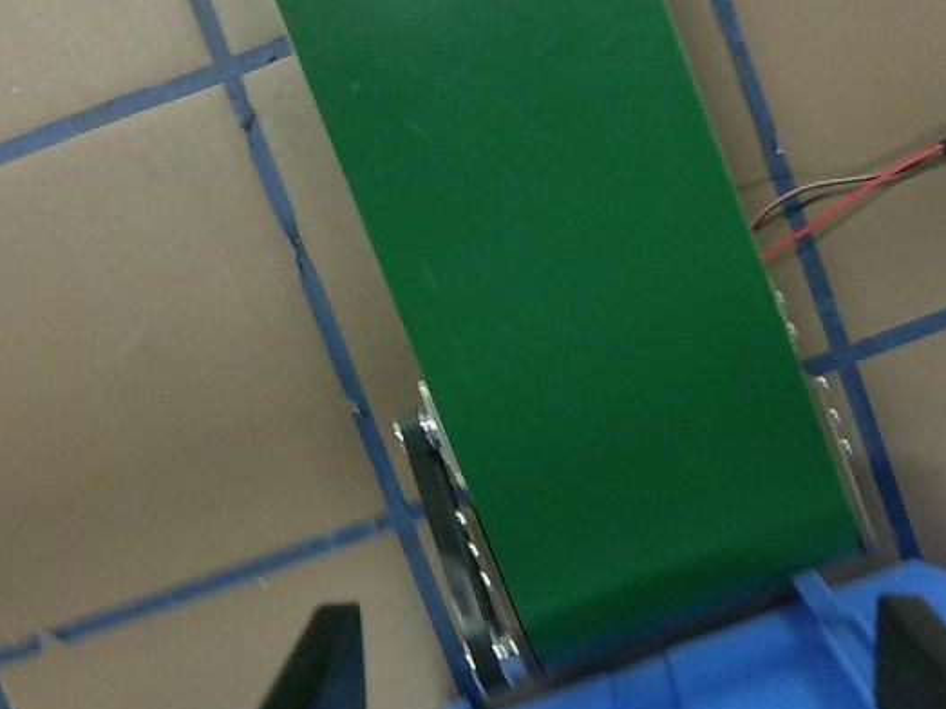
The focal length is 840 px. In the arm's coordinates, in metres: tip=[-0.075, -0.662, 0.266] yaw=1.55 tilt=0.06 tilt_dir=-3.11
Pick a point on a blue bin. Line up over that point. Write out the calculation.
Blue bin: pixel (784, 679)
Spot straight below the gripper: (584, 438)
Offset right in the image ≈ 0.085 m
Offset up in the image ≈ -0.105 m
Image right, in the arm's axes = (cos(yaw), sin(yaw)) = (cos(1.55), sin(1.55)) = (0.021, 1.000)
Image up, in the arm's axes = (-sin(yaw), cos(yaw)) = (-1.000, 0.021)
Move = offset right × image right + offset up × image up = 0.085 × (0.021, 1.000) + (-0.105) × (-1.000, 0.021) = (0.107, 0.083) m
Target = tip + move = (-0.075, -0.662) + (0.107, 0.083) = (0.032, -0.579) m
Length of the move = √(0.107² + 0.083²) = 0.135 m
Already lined up (within 0.02 m)? 0.135 ≥ 0.02, so no
